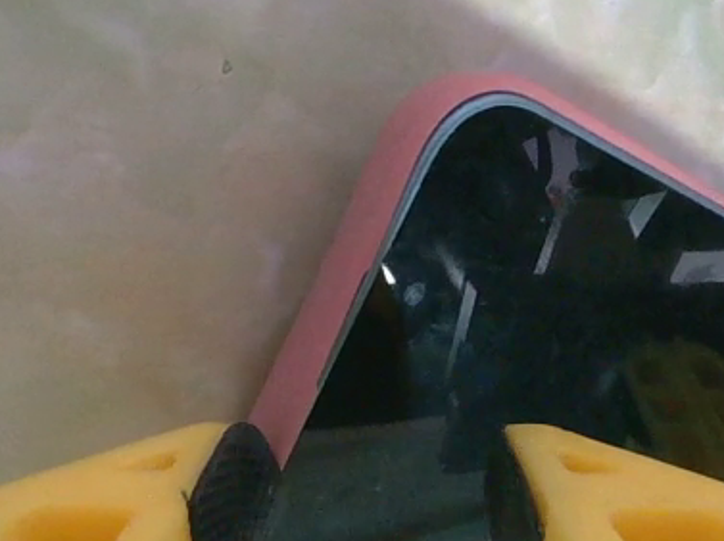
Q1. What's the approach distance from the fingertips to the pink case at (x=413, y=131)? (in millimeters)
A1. 23

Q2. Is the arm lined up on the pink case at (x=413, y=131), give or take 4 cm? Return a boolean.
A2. True

